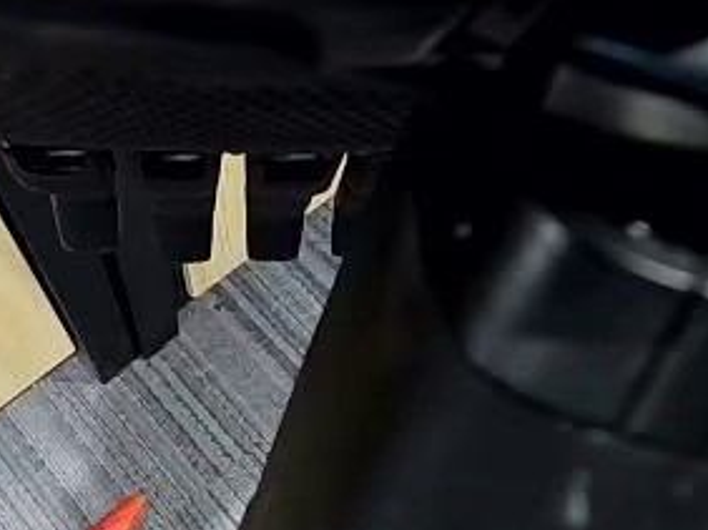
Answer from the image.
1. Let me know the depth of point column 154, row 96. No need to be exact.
7 centimetres.
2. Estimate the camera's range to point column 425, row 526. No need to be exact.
6 centimetres.
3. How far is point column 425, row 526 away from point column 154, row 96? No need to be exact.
4 centimetres.
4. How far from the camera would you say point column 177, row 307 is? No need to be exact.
65 centimetres.
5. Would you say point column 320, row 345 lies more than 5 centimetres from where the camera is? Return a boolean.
True
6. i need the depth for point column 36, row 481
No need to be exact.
63 centimetres.
